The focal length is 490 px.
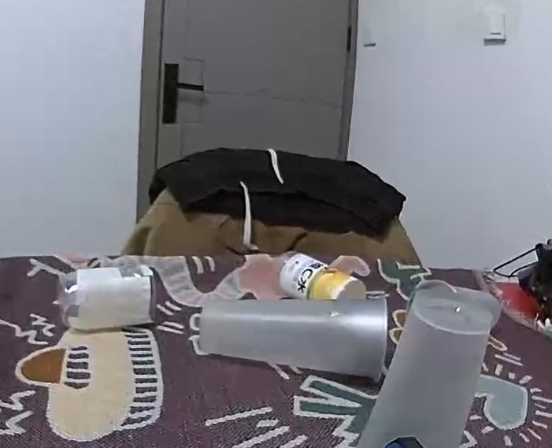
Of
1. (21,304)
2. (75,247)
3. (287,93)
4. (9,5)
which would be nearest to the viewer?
(21,304)

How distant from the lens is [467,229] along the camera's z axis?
4.727 ft

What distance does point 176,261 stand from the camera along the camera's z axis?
0.675 meters

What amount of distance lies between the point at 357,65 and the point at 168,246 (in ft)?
4.933

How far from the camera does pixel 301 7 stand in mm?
1926

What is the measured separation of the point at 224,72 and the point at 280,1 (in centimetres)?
40.6

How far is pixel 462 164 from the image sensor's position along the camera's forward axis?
4.787 ft

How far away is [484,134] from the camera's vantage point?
1358mm

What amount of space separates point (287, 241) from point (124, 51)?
1188mm

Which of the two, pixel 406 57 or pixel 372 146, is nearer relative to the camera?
pixel 406 57

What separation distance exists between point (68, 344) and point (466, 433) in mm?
421

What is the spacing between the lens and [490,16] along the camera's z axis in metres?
1.285

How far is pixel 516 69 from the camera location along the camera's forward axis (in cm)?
121.3

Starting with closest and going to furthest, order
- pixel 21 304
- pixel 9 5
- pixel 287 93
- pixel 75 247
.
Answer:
pixel 21 304 < pixel 9 5 < pixel 75 247 < pixel 287 93

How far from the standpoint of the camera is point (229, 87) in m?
1.905

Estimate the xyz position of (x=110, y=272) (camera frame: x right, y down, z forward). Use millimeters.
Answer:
(-184, 52, 517)

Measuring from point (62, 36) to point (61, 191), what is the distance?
0.619 metres

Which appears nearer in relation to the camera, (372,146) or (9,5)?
(9,5)

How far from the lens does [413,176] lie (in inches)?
67.43

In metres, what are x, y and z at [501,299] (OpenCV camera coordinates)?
(0.407, 0.117, 0.794)

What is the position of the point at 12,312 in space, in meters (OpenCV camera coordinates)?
(-0.302, 0.098, 0.495)

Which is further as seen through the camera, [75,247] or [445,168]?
[75,247]

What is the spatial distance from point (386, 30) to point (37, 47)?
1.346 meters
